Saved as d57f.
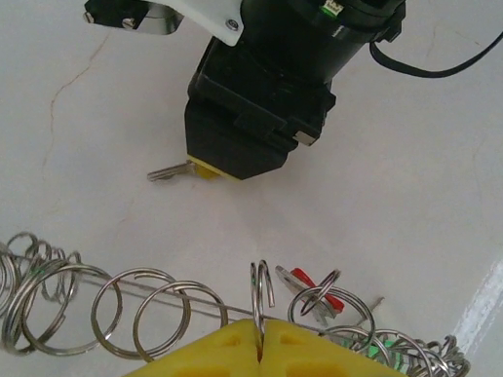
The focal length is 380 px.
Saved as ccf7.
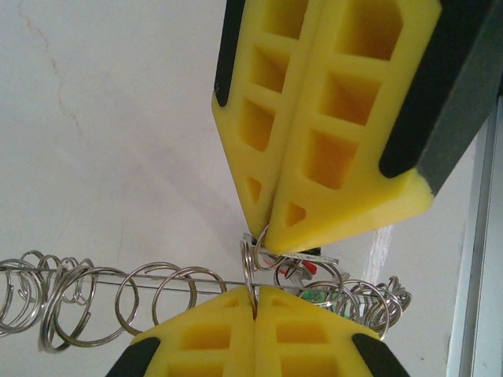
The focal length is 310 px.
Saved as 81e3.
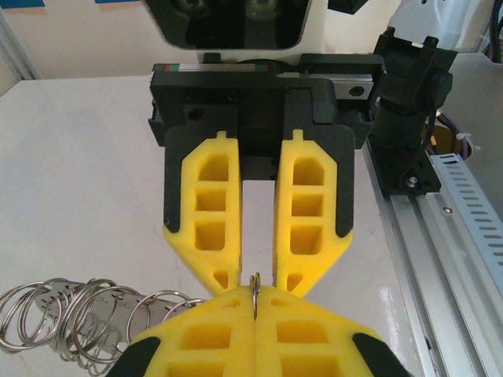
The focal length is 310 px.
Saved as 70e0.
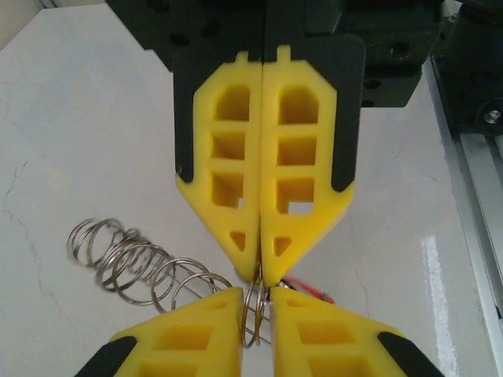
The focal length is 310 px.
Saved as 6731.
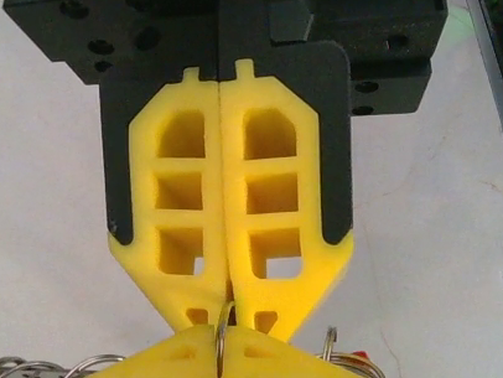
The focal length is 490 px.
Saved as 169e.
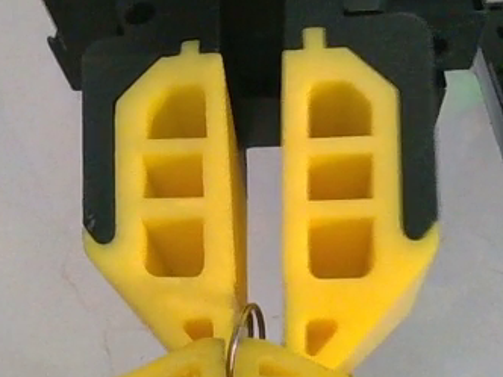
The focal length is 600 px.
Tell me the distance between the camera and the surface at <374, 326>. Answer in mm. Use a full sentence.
The camera is separated from the surface at <374, 326> by 100 mm.
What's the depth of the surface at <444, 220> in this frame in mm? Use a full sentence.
Along the camera's viewing axis, the surface at <444, 220> is 352 mm out.
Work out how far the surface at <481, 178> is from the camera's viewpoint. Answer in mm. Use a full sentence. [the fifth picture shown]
The distance from the camera to the surface at <481, 178> is 315 mm.
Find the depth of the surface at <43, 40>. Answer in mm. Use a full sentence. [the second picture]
The surface at <43, 40> is at a depth of 291 mm.
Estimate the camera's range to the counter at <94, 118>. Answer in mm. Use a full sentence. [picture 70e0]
The counter at <94, 118> has a depth from the camera of 407 mm.
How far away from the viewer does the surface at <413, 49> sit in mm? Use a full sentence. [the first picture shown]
Along the camera's viewing axis, the surface at <413, 49> is 301 mm out.
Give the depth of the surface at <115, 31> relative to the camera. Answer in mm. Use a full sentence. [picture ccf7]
The distance between the camera and the surface at <115, 31> comes out to 303 mm.
